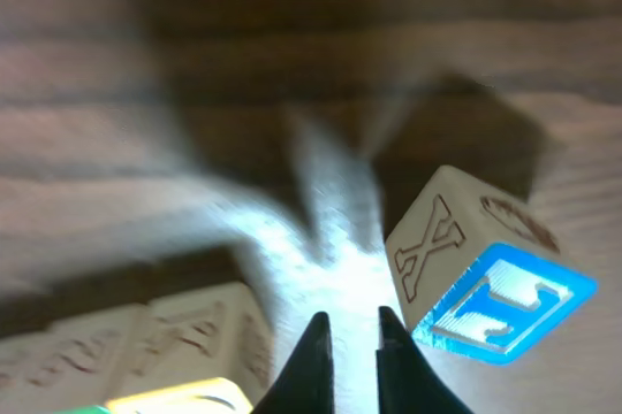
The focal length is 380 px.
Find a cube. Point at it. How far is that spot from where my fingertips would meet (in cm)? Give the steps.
Where the fingertips would meet: at (343, 342), depth ~ 9.5 cm
Cube: at (490, 283), depth ~ 7.7 cm
Ahead = object depth - fingertip depth = 7.7 - 9.5 = -1.8 cm
Right of the fingertips ~ 3.0 cm
Down from the fingertips ~ -1.9 cm
Distance = sqrt(ahead**2 + right**2 + down**2) = sqrt((-1.8)**2 + 3.0**2 + (-1.9)**2) = 4.0 cm
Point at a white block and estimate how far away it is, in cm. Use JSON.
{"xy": [73, 373], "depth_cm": 9.2}
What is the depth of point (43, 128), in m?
0.078
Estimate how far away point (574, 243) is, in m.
0.111
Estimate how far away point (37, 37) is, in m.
0.069
